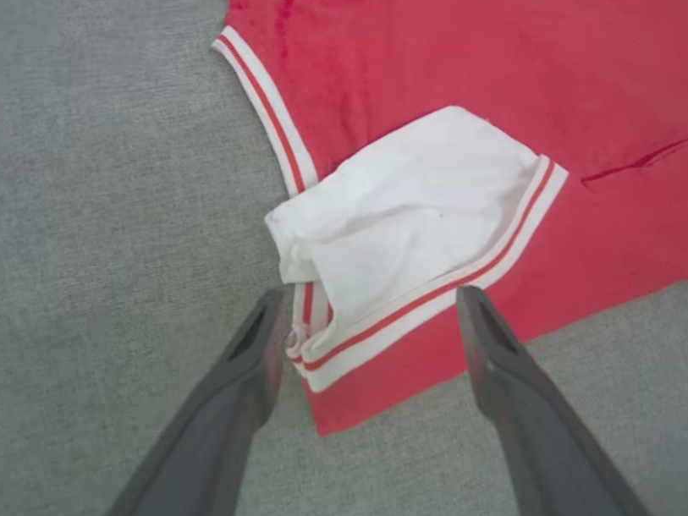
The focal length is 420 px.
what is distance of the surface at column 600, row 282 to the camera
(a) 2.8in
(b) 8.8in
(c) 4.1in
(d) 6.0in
(b) 8.8in
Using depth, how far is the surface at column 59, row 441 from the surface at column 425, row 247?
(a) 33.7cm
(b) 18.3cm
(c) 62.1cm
(b) 18.3cm
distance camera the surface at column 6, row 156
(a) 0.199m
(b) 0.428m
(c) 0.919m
(a) 0.199m
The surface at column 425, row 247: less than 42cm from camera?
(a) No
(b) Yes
(b) Yes
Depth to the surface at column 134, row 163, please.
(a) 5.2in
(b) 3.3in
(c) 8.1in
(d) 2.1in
(c) 8.1in
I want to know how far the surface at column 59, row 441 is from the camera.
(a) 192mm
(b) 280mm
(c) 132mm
(a) 192mm
